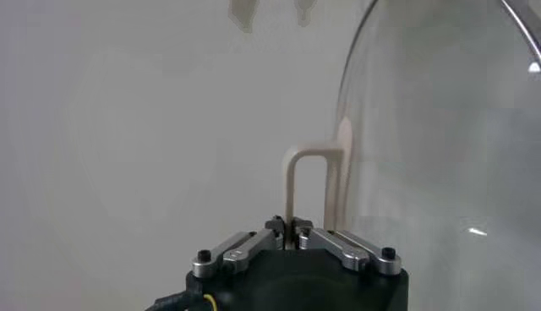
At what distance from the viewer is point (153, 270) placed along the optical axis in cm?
61.8

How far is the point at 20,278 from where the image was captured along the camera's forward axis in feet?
2.061

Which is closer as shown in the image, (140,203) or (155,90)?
(155,90)

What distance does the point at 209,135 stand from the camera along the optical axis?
1.852ft

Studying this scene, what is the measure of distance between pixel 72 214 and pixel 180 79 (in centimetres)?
38.0

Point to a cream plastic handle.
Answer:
[308,182]

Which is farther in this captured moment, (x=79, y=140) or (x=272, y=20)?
(x=79, y=140)

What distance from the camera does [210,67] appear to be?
0.542 m

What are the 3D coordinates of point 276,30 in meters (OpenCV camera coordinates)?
(0.007, -0.242, 0.526)

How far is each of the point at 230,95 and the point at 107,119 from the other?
0.259 metres

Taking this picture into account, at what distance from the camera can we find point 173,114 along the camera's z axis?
560mm

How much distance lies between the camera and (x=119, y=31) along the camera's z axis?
0.536m

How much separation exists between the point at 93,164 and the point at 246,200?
333 millimetres

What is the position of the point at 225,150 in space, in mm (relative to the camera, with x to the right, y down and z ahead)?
(-98, -15, 568)

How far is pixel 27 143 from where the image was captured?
579mm

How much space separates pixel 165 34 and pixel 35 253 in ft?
1.851

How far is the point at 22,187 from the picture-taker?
59.5cm
